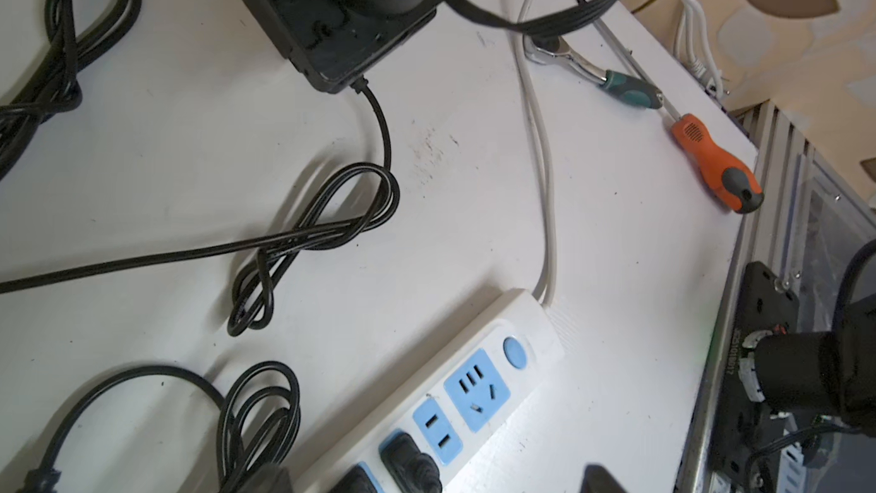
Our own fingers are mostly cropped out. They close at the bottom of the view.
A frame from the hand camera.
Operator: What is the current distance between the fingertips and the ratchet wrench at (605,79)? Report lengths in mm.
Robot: about 381 mm
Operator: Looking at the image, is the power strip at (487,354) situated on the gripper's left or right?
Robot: right
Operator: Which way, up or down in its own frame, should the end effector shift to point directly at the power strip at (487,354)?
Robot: down
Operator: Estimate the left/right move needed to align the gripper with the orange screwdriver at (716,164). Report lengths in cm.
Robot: right: 26.8 cm
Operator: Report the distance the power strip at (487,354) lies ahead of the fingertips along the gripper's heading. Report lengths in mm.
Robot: about 140 mm
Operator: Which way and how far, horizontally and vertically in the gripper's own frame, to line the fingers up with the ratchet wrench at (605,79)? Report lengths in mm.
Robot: right: 156 mm and up: 41 mm
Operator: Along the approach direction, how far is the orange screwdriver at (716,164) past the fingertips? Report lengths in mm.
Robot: about 329 mm
